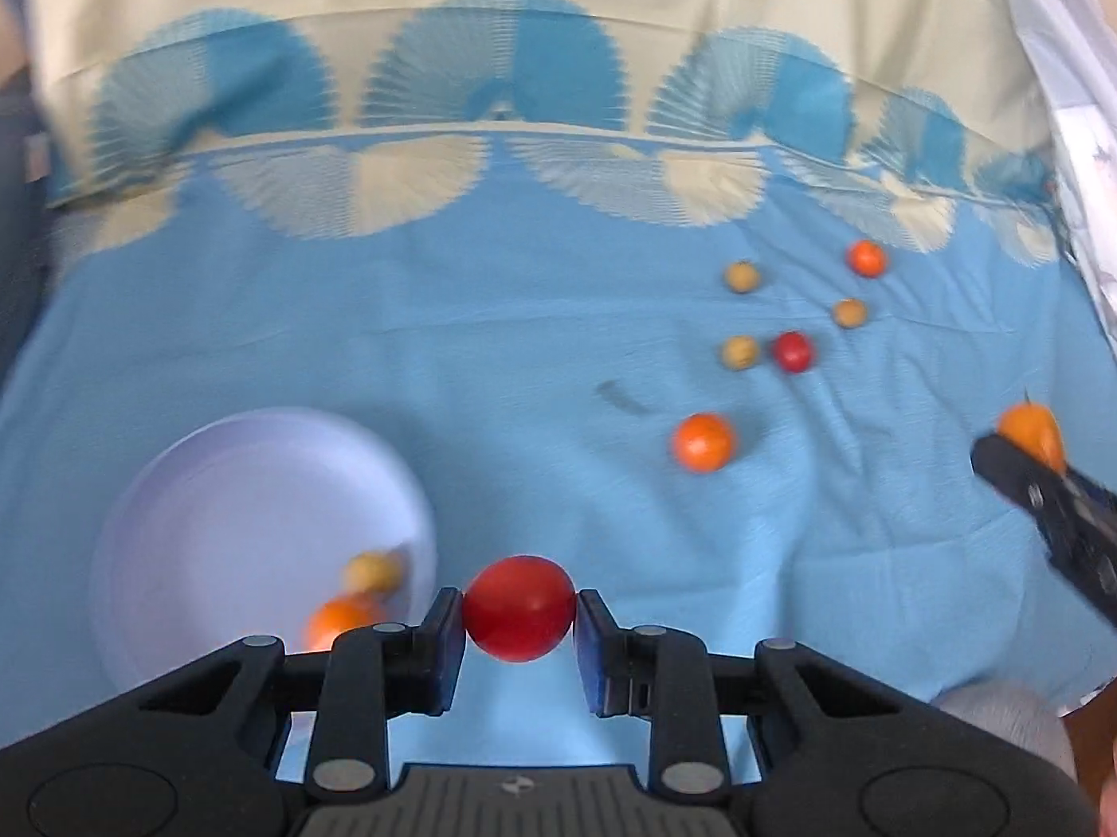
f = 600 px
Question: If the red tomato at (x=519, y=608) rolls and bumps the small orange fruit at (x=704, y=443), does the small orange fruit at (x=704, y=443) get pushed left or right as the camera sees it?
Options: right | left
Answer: right

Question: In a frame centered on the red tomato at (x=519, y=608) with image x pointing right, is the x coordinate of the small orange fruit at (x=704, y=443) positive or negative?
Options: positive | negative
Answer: positive

